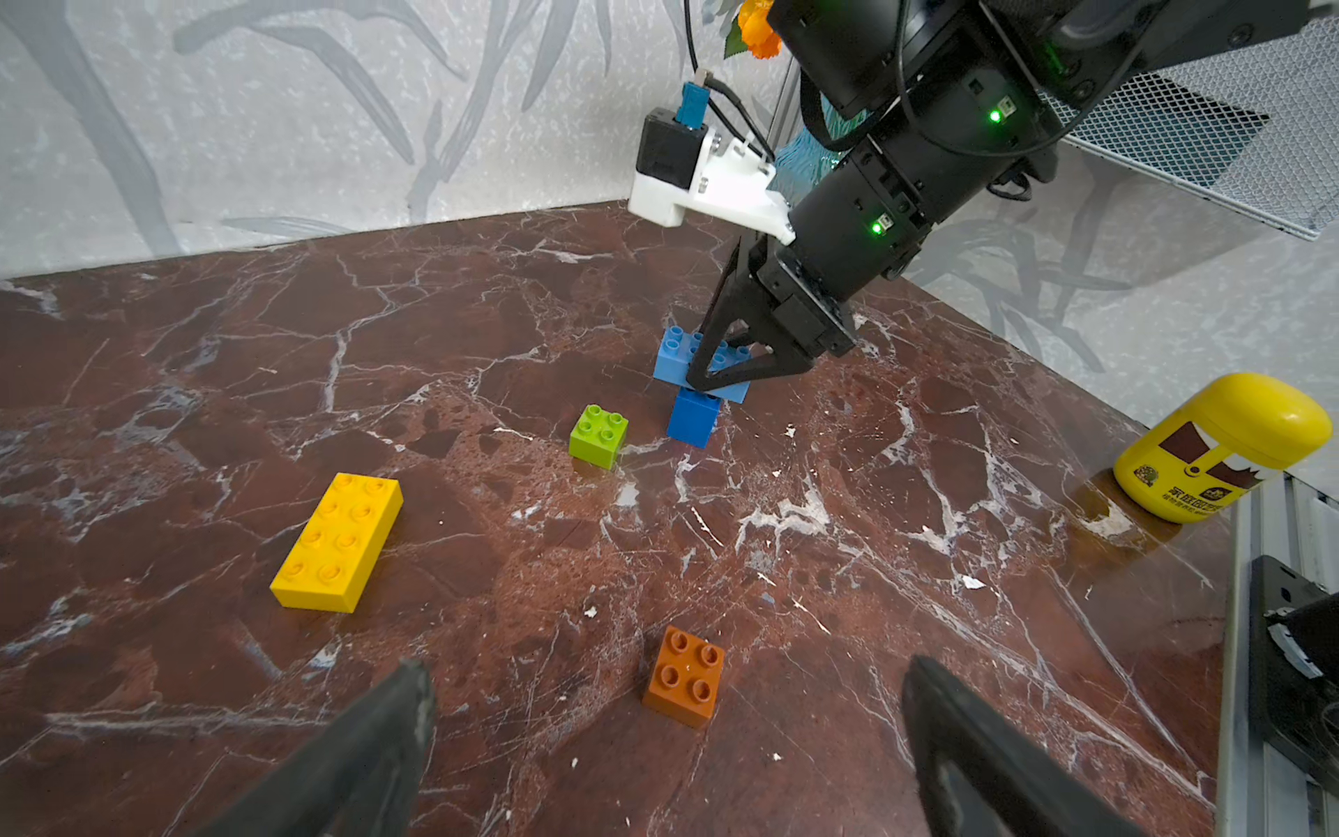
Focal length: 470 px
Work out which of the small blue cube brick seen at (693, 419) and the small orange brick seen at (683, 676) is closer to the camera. The small orange brick
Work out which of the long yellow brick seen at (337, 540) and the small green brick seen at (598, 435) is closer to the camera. The long yellow brick
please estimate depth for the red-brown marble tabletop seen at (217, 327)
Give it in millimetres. Roughly 336 mm
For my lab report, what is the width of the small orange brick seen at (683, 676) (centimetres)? Roughly 3.4 cm
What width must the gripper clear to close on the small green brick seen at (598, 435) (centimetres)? Roughly 3.3 cm
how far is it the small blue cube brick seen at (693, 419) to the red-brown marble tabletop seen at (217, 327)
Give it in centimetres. Roughly 34.8 cm
